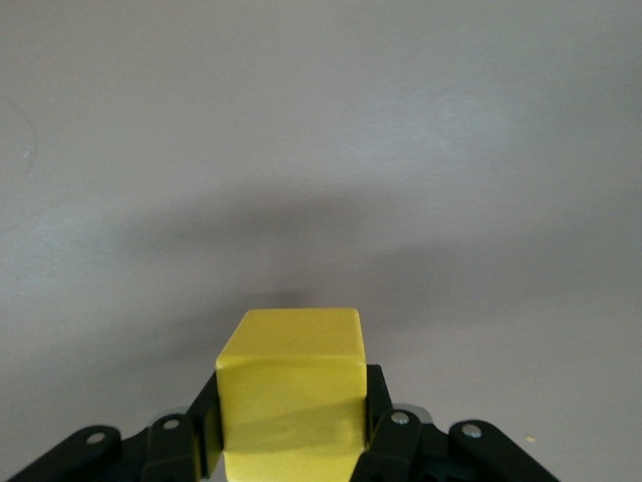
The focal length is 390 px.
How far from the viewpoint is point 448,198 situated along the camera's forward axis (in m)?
0.235

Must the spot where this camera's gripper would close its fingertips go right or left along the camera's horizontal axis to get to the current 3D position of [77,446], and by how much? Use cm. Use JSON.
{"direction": "left", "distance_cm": 5.4}

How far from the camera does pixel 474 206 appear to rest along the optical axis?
235 millimetres

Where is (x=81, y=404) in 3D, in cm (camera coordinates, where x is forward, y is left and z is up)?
(26.8, 16.9, -11.3)

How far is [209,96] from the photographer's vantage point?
234 millimetres

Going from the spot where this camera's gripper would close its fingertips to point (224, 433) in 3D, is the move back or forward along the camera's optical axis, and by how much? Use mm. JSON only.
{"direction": "back", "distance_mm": 34}

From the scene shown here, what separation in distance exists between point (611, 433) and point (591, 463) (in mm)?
25

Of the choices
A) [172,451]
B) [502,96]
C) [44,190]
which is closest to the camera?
[172,451]

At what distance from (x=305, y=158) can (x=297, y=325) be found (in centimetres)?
11.9

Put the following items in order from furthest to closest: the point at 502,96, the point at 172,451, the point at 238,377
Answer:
the point at 502,96, the point at 238,377, the point at 172,451

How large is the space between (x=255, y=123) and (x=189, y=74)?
49mm

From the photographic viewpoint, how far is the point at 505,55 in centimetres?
22.2

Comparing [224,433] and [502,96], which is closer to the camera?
[224,433]

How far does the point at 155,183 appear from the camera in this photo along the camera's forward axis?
243 mm

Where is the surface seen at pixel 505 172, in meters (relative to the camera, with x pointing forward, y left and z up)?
(0.232, -0.109, 0.042)

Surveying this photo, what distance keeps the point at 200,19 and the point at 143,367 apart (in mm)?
224

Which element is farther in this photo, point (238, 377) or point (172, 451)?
point (238, 377)

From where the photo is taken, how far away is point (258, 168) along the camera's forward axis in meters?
0.238

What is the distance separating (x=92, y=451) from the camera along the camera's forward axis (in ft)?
0.327

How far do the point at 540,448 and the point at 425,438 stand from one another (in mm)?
202

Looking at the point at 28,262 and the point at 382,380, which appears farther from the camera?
the point at 28,262

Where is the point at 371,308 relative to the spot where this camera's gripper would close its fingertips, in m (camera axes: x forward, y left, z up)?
(0.084, -0.041, 0.018)

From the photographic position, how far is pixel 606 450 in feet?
0.835

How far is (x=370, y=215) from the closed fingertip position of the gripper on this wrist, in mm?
115

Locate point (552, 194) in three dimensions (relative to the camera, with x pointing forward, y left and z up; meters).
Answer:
(0.232, -0.138, 0.029)

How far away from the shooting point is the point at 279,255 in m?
0.246

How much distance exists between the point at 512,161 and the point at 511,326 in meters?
0.103
